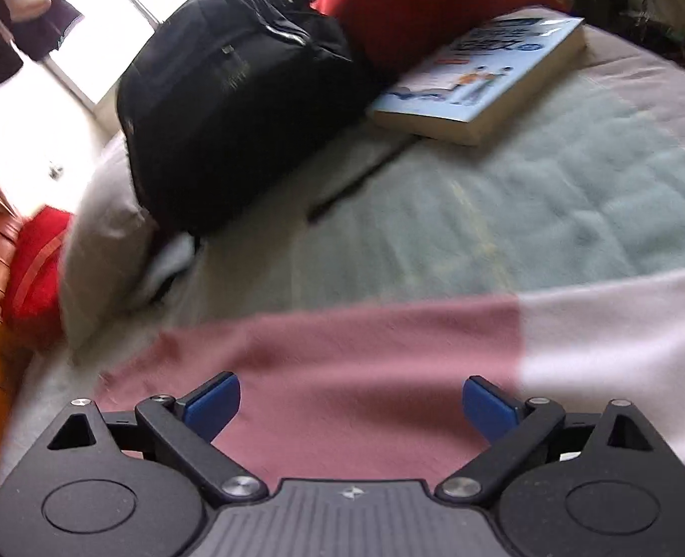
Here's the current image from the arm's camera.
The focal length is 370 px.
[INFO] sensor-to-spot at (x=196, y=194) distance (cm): 43.2
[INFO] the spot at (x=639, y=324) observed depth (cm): 14.1
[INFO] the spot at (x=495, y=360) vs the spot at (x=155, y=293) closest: spot at (x=495, y=360)
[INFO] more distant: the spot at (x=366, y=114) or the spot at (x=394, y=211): spot at (x=366, y=114)
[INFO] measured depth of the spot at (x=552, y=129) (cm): 26.4
